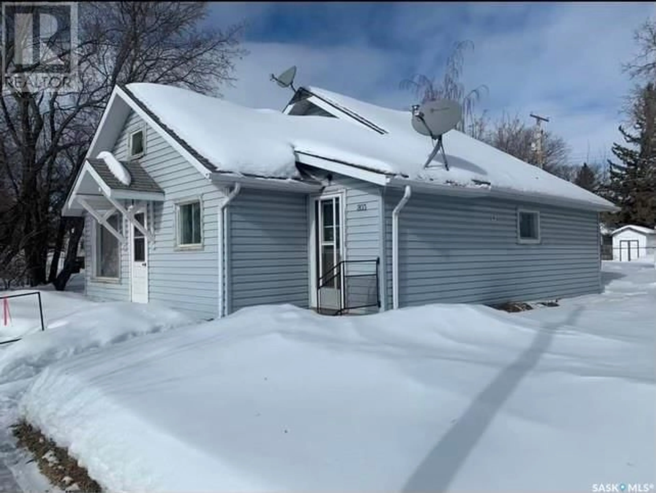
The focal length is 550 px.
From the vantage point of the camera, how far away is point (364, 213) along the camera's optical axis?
31.3 ft

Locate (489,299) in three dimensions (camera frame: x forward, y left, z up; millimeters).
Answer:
(11719, -3469, -1146)

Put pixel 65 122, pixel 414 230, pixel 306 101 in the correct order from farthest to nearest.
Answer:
1. pixel 65 122
2. pixel 306 101
3. pixel 414 230

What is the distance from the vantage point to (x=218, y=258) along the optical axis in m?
9.32

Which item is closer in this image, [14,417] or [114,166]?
[14,417]

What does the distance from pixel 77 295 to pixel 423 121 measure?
9.82 m

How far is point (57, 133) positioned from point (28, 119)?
1196mm

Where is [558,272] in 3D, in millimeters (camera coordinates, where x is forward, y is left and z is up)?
(14148, -5993, -687)

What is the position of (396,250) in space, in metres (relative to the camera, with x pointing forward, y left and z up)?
(9.45, -1.18, -0.07)

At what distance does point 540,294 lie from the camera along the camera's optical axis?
1344 centimetres

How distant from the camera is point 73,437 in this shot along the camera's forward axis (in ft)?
14.2

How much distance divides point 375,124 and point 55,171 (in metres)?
13.0

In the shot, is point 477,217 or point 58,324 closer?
point 58,324

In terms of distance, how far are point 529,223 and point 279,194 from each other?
6598 mm

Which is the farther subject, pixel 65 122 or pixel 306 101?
pixel 65 122

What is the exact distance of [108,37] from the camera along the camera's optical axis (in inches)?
776

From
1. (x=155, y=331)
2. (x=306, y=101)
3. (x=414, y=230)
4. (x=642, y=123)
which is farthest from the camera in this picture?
(x=642, y=123)

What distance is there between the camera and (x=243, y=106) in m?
13.5

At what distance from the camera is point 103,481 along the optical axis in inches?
143

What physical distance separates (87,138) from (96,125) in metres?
0.54

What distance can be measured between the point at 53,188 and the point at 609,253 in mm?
39054

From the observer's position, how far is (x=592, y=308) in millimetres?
9172

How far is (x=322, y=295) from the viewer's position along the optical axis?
397 inches
